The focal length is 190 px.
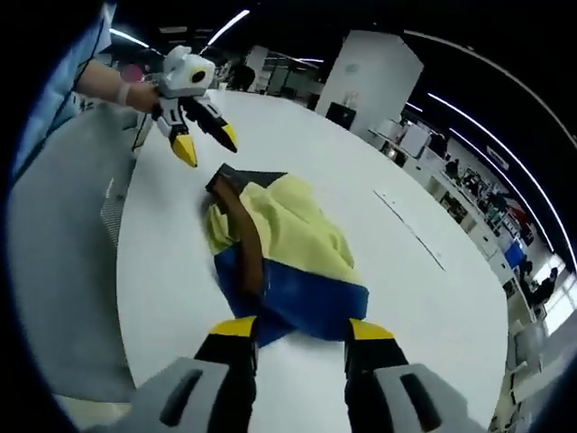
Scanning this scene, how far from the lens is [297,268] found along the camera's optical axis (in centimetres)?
18.5

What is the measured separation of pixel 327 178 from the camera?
44.1 centimetres

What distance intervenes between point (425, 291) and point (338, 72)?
3.27 meters

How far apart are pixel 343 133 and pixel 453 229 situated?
82.1 centimetres

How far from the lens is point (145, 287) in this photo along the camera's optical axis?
0.451ft

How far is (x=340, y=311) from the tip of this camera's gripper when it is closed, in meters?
0.05

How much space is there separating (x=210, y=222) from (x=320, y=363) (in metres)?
0.21

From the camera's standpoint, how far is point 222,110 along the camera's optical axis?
0.64 metres

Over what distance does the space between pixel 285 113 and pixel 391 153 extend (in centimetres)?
247.1

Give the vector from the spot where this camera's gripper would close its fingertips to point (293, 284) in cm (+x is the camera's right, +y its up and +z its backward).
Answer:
(-1.6, 0.5, -4.8)

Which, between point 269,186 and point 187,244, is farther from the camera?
point 269,186

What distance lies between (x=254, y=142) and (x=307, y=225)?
1.181 ft

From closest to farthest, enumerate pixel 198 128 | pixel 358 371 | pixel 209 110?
pixel 358 371 < pixel 209 110 < pixel 198 128

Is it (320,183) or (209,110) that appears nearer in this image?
(209,110)

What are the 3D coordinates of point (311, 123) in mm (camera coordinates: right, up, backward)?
(74, 593, -923)

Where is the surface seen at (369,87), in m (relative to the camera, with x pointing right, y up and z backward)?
(0.977, 1.982, -1.927)

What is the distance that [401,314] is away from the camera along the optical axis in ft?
0.74

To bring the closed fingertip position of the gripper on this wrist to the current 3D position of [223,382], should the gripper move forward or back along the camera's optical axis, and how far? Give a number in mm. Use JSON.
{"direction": "back", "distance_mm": 81}

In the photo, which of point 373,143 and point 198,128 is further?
point 373,143

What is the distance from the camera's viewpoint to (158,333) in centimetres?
11.6

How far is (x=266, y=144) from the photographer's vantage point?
0.47 metres

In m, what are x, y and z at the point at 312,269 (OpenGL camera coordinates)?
(0.014, -0.038, -0.185)

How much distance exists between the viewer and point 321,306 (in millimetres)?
169

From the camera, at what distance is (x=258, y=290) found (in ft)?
0.55

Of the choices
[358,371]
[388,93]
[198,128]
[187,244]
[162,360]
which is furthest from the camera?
[388,93]

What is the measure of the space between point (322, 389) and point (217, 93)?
1534 millimetres

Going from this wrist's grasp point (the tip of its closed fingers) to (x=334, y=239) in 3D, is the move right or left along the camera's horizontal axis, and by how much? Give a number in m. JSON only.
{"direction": "right", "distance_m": 0.034}
